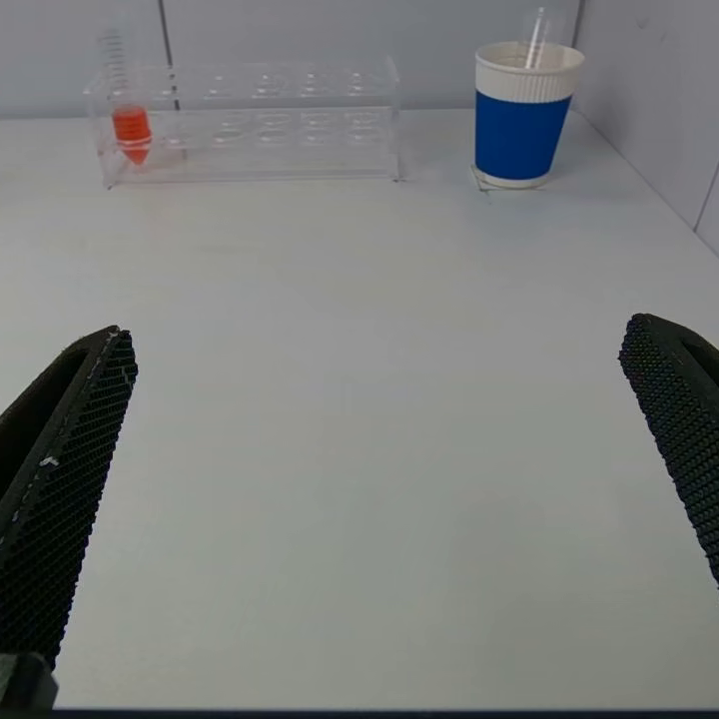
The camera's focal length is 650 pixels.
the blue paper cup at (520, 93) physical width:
6 centimeters
